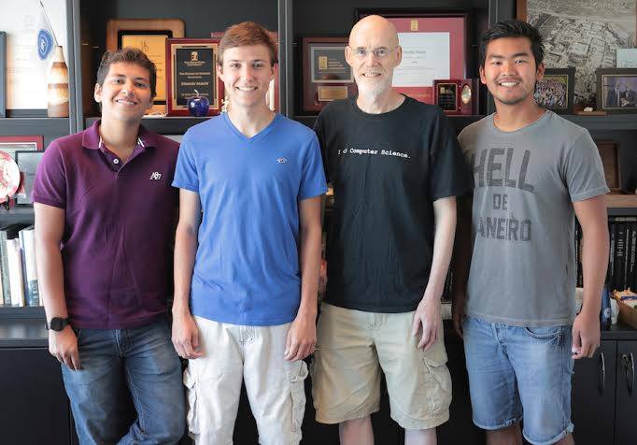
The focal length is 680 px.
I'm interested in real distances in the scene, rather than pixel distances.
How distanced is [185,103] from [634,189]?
184 centimetres

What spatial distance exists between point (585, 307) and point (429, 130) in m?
0.71

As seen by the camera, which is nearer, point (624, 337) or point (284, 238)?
point (284, 238)

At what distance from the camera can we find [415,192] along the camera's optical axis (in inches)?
80.3

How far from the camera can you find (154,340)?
6.97 ft

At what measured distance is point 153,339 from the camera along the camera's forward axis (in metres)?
2.12

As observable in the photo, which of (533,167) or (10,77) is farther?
(10,77)

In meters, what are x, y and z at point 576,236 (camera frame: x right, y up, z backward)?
(1.01, -0.05, -2.64)

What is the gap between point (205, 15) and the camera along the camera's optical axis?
269 centimetres

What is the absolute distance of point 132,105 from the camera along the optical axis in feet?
6.89

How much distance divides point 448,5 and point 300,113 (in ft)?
2.40

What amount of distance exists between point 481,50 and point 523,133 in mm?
341

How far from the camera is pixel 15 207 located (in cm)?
266

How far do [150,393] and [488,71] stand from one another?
146 cm

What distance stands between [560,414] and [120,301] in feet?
4.54

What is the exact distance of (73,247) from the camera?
6.79 ft

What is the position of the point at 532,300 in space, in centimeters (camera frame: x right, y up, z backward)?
(64, -23, -203)

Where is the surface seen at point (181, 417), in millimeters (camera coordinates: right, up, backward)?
(-430, -612, -2123)

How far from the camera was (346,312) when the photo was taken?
2.09 metres

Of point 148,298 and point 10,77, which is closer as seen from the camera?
point 148,298

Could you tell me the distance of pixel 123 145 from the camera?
214cm
